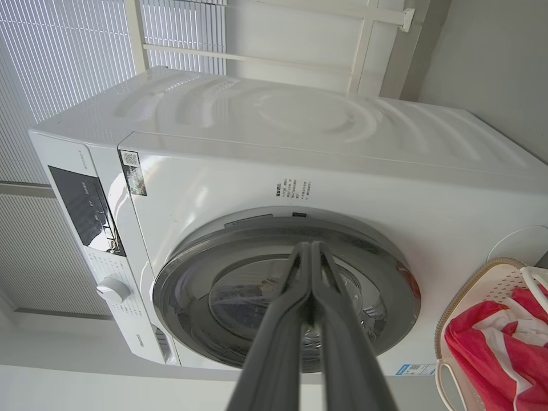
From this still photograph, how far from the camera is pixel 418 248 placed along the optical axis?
43.7cm

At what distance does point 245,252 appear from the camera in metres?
0.43

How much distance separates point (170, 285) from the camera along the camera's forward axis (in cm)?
46.4

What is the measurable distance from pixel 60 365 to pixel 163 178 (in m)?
2.11

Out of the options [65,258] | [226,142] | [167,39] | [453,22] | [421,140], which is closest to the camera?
[226,142]

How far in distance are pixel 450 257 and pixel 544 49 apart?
0.45 meters

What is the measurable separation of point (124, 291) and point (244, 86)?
495mm

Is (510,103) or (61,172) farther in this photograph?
(510,103)

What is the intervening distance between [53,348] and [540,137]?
2.64 meters

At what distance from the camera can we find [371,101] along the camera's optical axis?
644 millimetres

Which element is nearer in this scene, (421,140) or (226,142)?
(226,142)

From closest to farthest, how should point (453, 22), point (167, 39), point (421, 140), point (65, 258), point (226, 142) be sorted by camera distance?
point (226, 142) → point (421, 140) → point (453, 22) → point (167, 39) → point (65, 258)

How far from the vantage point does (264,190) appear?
0.40m

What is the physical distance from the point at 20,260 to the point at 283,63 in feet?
6.52

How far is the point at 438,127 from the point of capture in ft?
1.78

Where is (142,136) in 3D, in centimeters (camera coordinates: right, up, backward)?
(-18.3, 9.7, -41.1)

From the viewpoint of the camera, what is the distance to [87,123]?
1.418ft

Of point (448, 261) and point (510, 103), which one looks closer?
point (448, 261)

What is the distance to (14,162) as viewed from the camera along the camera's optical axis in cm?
148.5

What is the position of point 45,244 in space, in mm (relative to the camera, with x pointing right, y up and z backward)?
(-1343, -227, -1753)

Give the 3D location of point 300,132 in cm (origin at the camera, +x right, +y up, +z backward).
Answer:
(4.4, 12.1, -46.2)

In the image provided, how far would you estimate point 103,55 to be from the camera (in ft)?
3.85

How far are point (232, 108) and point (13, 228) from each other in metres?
1.86
